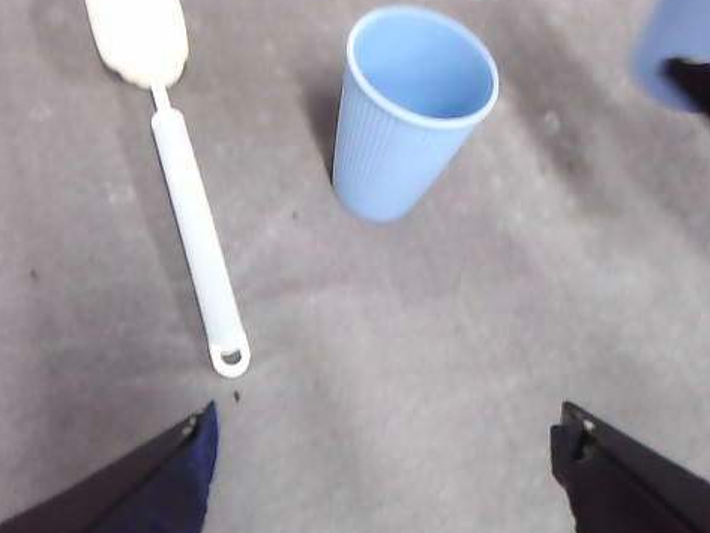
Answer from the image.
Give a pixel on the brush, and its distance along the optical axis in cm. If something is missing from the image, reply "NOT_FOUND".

x=183, y=185, 39.1 cm

